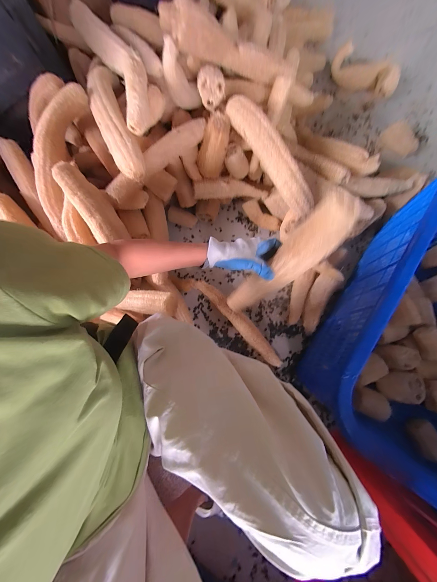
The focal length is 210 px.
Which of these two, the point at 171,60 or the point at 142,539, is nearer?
the point at 142,539

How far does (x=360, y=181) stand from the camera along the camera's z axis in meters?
0.716

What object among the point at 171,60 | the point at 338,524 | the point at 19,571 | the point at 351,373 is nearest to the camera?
the point at 19,571

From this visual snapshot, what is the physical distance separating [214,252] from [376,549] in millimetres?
461

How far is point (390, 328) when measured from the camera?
661 millimetres

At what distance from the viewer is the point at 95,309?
0.686 ft

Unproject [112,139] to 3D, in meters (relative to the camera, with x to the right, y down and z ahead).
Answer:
(-0.267, -0.384, 0.522)

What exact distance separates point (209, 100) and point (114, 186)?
37.7cm

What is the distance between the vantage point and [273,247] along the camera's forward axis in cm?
44.6

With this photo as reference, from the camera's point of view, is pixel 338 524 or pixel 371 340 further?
pixel 371 340

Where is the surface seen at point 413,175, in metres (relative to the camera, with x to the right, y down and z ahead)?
(0.761, -0.453, 0.808)

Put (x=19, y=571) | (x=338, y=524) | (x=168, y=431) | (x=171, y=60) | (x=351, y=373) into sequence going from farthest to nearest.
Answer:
(x=171, y=60) > (x=351, y=373) > (x=168, y=431) > (x=338, y=524) > (x=19, y=571)

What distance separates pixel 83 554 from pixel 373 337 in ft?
1.861

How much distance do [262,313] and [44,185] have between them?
30.76 inches

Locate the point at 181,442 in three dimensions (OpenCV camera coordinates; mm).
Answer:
(-46, 191, 260)

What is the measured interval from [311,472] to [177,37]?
0.961m

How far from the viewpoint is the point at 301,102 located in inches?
30.22

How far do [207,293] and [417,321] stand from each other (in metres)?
0.658

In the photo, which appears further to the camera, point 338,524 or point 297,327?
point 297,327

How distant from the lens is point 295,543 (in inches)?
8.08

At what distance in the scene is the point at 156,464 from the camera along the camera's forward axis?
18.23 inches

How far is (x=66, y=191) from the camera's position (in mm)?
523

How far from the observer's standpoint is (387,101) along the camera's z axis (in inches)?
40.40
